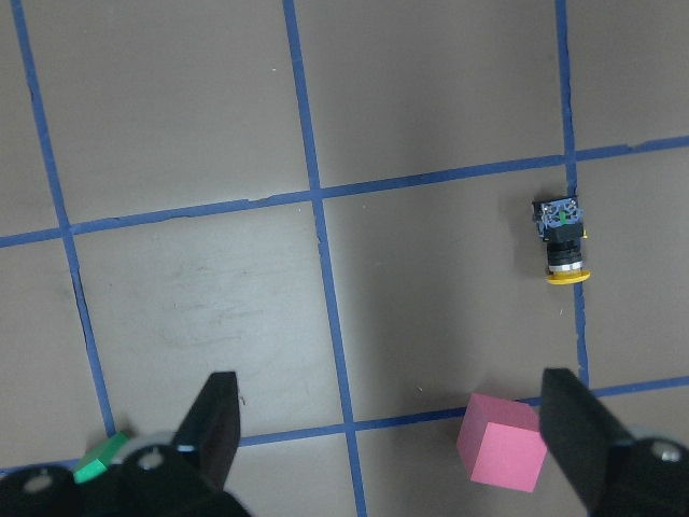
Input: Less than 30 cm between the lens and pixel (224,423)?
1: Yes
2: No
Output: 1
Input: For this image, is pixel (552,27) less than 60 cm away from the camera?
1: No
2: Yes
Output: 2
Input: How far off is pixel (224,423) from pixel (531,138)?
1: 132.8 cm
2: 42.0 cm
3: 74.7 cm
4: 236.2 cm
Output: 2
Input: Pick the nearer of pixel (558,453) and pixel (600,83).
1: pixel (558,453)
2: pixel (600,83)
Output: 1
